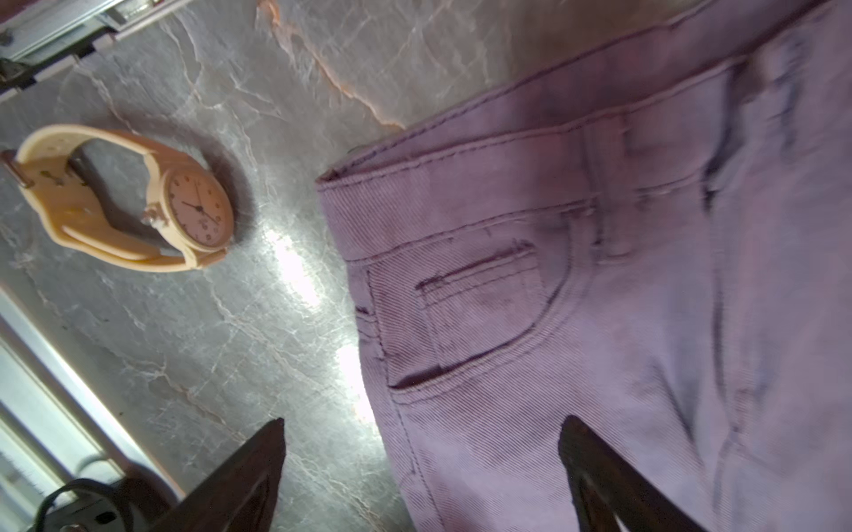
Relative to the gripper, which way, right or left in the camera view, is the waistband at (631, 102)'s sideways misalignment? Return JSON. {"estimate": "right"}
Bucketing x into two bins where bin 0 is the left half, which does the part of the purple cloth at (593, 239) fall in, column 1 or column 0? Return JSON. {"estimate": "column 1"}
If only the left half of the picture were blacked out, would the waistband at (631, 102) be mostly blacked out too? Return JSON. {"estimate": "no"}
